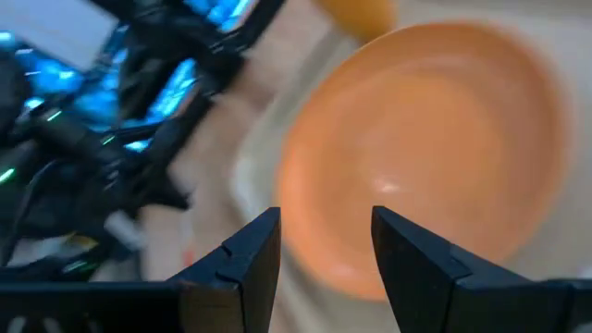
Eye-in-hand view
the plate near <435, 157> approach depth from the fingertips (mm): 142
the plate near <435, 157> side relative to gripper (left/right): right
